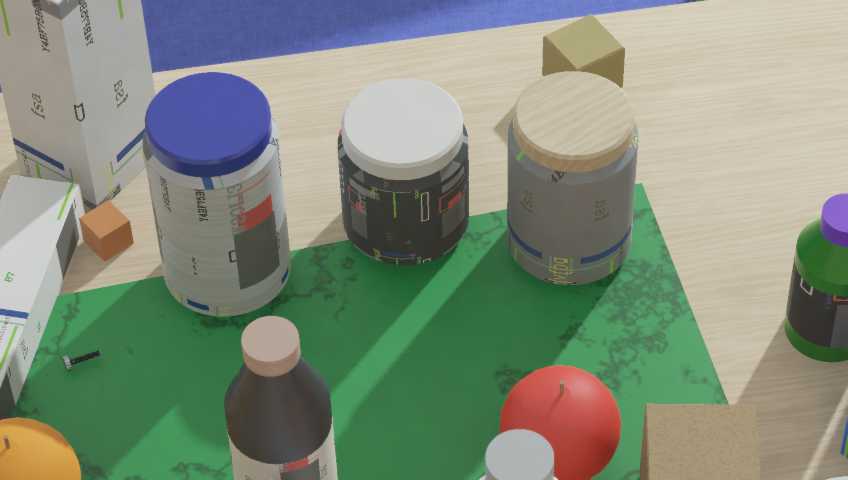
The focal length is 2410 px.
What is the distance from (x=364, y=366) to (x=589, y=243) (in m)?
0.16

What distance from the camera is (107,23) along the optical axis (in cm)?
146.4

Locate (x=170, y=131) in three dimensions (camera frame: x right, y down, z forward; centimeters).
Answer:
(-14.7, -6.3, 139.9)

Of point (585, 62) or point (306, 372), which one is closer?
point (306, 372)

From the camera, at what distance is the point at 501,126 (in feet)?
5.24

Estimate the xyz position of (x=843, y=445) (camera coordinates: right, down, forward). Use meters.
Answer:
(0.246, 0.121, 1.415)

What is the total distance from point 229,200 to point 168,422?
0.14 meters

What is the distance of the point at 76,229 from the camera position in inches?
60.22

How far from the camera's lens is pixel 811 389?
4.769 feet

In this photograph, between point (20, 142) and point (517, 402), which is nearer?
point (517, 402)

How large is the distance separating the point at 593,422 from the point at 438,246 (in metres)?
0.19

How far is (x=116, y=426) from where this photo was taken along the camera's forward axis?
144.3 centimetres

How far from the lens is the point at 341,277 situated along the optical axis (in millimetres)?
1513

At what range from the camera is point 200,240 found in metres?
1.43

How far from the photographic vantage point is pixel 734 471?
1.33m

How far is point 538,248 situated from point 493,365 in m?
0.08

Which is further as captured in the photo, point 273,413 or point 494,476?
point 273,413
